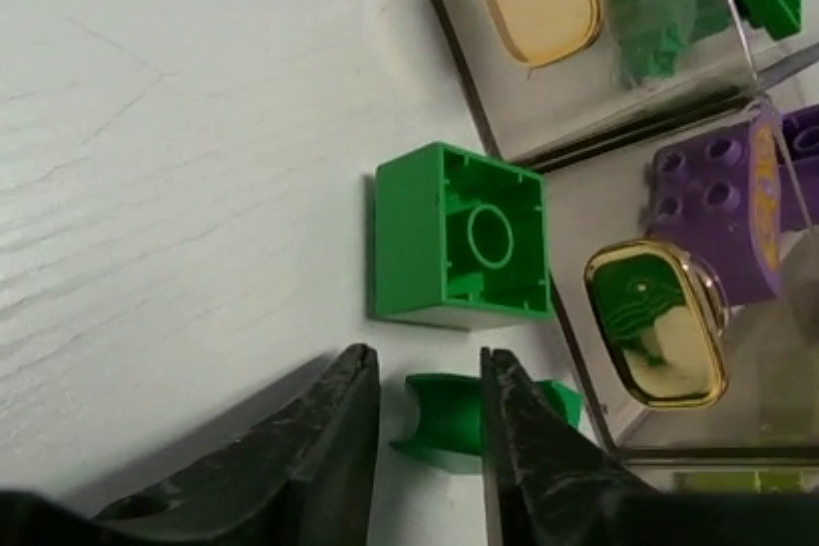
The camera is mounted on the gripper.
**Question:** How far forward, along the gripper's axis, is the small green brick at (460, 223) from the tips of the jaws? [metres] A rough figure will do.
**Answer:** Roughly 0.02 metres ahead of the tips.

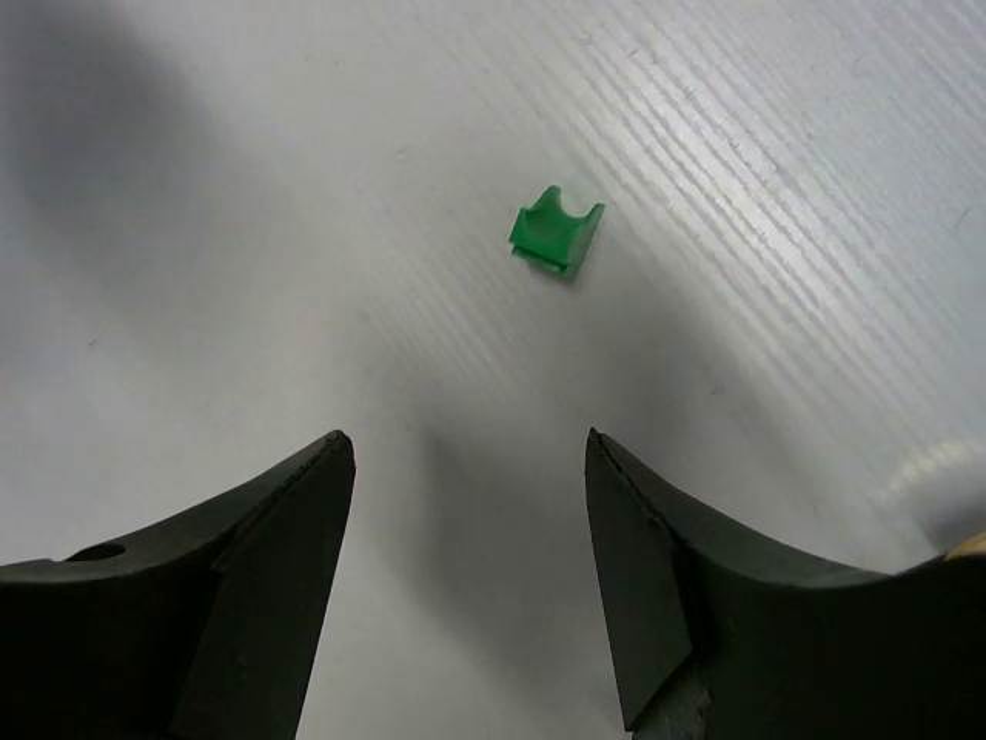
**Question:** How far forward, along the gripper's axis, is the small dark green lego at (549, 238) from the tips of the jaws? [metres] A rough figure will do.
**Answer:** Roughly 0.05 metres ahead of the tips.

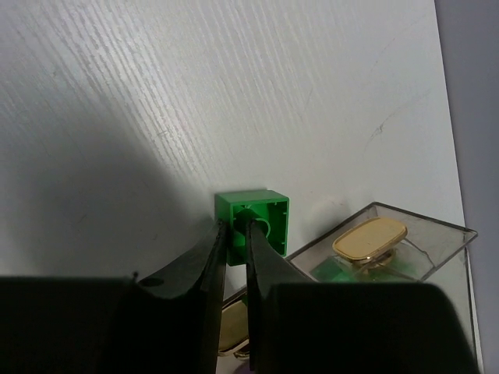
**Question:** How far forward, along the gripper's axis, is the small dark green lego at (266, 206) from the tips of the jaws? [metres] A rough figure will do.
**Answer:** Roughly 0.01 metres ahead of the tips.

